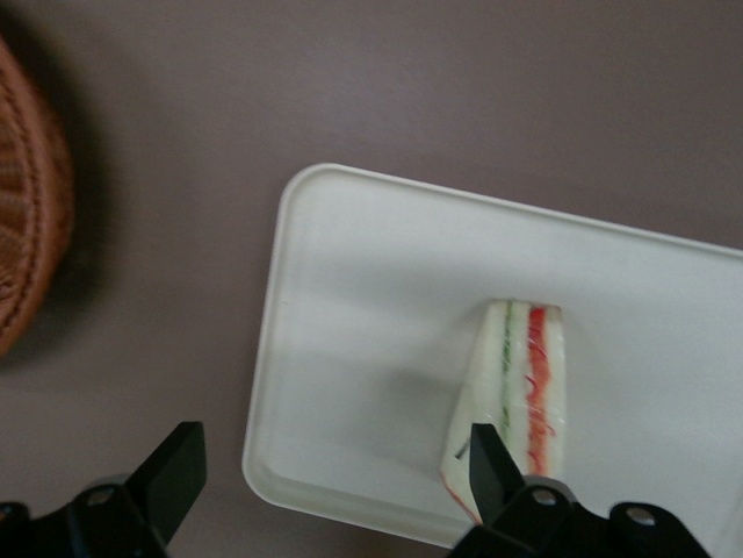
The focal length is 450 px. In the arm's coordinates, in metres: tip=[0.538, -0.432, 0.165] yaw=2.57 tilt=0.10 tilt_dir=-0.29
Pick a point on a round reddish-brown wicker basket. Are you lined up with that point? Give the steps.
Round reddish-brown wicker basket: at (35, 156)
Where the gripper would land: (378, 314)
Offset right in the image ~ -0.194 m
Offset up in the image ~ 0.109 m
Image right, in the arm's axes = (cos(yaw), sin(yaw)) = (cos(2.57), sin(2.57)) = (-0.841, 0.541)
Image up, in the arm's axes = (-sin(yaw), cos(yaw)) = (-0.541, -0.841)
Move = offset right * image right + offset up * image up = -0.194 * (-0.841, 0.541) + 0.109 * (-0.541, -0.841) = (0.104, -0.197) m
Target = tip + move = (0.538, -0.432) + (0.104, -0.197) = (0.642, -0.629) m
Length of the move = sqrt(0.104**2 + (-0.197)**2) = 0.223 m
Lined up (within 0.02 m)? 0.223 >= 0.02, so no
